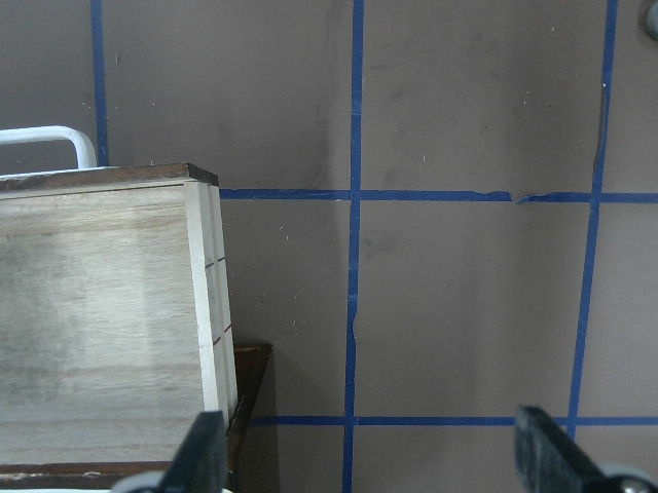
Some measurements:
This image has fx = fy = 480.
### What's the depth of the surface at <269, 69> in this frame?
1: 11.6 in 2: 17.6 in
2

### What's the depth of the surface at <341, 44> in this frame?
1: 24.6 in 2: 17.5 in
2

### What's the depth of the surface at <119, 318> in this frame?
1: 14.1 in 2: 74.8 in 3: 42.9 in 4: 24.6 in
1

